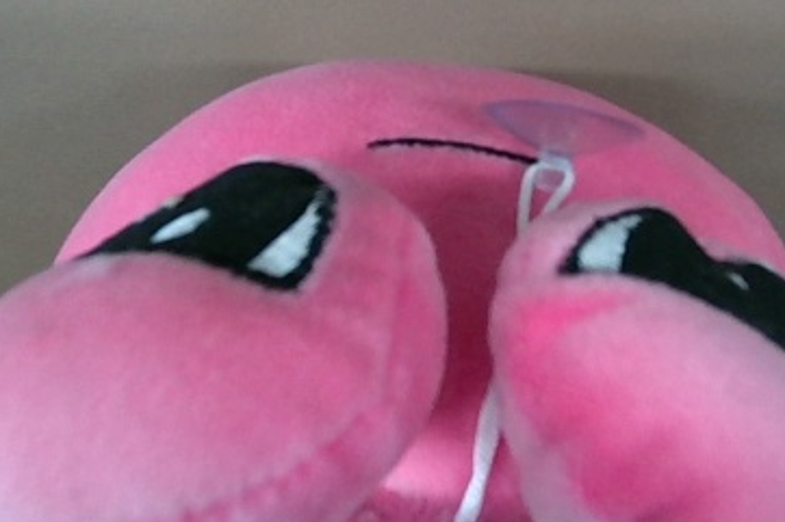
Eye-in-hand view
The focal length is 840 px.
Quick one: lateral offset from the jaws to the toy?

0.5 inches to the right.

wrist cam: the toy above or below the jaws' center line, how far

Target offset 1.2 inches up.

